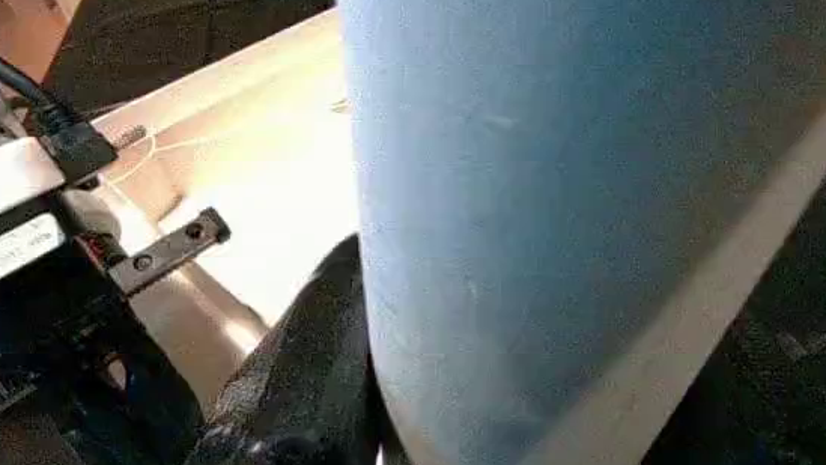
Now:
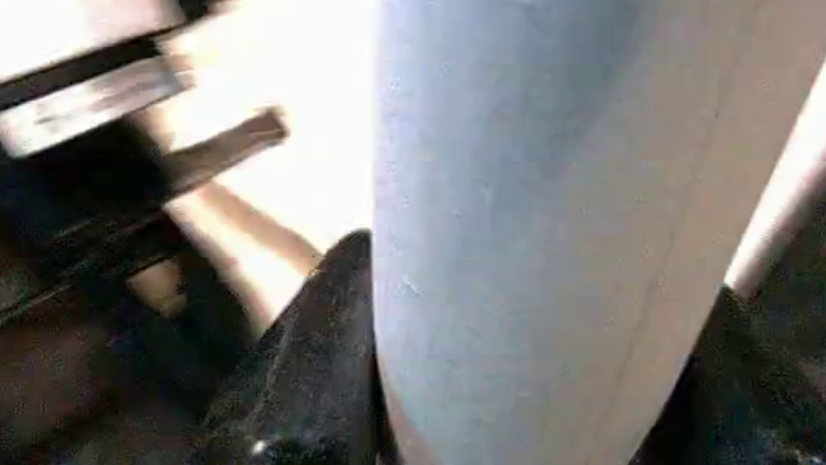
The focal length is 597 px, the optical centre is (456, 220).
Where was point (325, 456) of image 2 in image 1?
on the gripper
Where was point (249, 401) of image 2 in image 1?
on the gripper
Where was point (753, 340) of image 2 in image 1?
on the gripper
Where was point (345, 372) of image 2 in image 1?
on the gripper
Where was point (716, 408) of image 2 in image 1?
on the gripper
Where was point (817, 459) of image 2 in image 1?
on the gripper
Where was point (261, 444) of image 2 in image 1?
on the gripper
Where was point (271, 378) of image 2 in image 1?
on the gripper
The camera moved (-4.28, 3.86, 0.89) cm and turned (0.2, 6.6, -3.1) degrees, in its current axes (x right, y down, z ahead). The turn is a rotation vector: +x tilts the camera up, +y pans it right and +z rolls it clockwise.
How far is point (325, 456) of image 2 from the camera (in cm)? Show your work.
Match in image 1: it moves with the camera, so can't triangulate
Estimated depth: about 5.9 cm
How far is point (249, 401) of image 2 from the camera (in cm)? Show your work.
Match in image 1: it moves with the camera, so can't triangulate
Estimated depth: about 6.3 cm
